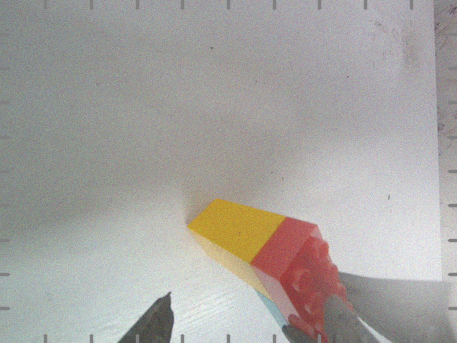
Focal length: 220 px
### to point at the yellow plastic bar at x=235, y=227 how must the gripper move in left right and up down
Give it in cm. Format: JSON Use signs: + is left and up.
{"left_cm": 0.9, "up_cm": 0.2}

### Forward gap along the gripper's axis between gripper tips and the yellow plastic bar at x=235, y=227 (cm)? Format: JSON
{"value_cm": 5.0}

